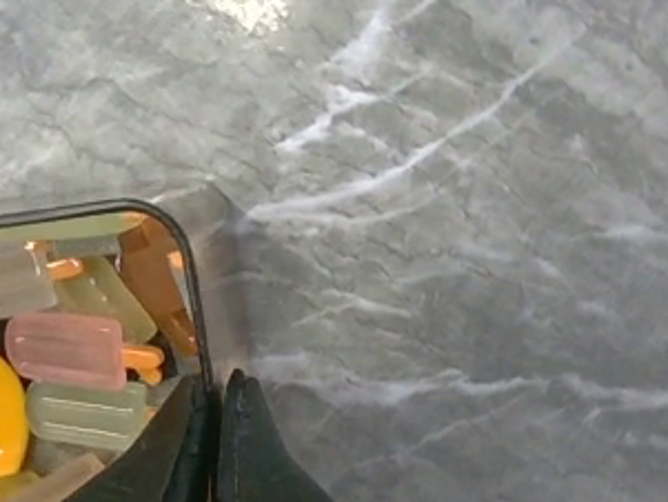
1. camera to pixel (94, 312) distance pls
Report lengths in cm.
17.8 cm
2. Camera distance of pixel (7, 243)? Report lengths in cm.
17.6 cm
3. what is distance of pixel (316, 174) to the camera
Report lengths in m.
0.184 m
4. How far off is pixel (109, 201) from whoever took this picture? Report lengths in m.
0.183 m
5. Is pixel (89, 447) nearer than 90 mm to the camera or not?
no
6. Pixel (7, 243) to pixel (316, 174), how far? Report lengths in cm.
6.6 cm
